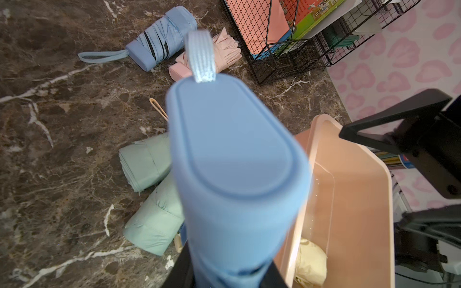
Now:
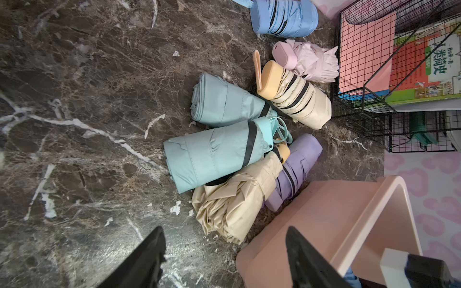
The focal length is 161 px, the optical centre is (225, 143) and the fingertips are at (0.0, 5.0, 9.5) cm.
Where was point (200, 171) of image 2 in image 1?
[165, 229]
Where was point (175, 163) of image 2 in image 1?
[140, 241]
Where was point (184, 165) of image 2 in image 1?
[149, 236]
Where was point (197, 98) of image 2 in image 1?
[127, 176]
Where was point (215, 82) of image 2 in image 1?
[133, 150]
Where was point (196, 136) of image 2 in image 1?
[144, 207]
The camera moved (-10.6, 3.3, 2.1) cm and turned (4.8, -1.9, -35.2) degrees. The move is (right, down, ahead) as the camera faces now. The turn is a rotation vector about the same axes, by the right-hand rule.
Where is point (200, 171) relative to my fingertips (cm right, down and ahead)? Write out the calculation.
Same point in image 1: (165, 229)
Lens distortion: small
With the camera's turn undone = (165, 229) rotated by (-4.8, 1.9, 35.2) degrees = (125, 194)
Disparity in x = 125 - 200 = -75 px
Pixels from centre = 125 - 225 = -100 px
Depth = (focal length * move right - pixels from centre * move ahead) / disparity = (161 * (-10.6) - (-100) * 2.1) / (-75) = (-1706.6 - (-210)) / (-75) = -1496.6 / (-75) = 20.0 cm
Right of the camera ~ -3.1 cm
Down from the camera ~ 3.2 cm
Offset = (right, down, depth) - fingertips = (-3.1, 3.2, 20.0) - (0.0, 5.0, 9.5) = (-3.1, -1.8, 10.5) cm
Between the fingers? no
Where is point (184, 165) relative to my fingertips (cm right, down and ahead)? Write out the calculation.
Same point in image 1: (149, 236)
Lens distortion: small
With the camera's turn undone = (149, 236) rotated by (-4.8, 1.9, 35.2) degrees = (108, 190)
Disparity in x = 108 - 184 = -76 px
Pixels from centre = 108 - 225 = -117 px
Depth = (focal length * move right - pixels from centre * move ahead) / disparity = (161 * (-10.6) - (-117) * 2.1) / (-76) = (-1706.6 - (-245.7)) / (-76) = -1460.9 / (-76) = 19.2 cm
Right of the camera ~ -4.8 cm
Down from the camera ~ 2.4 cm
Offset = (right, down, depth) - fingertips = (-4.8, 2.4, 19.2) - (0.0, 5.0, 9.5) = (-4.8, -2.6, 9.7) cm
Between the fingers? no
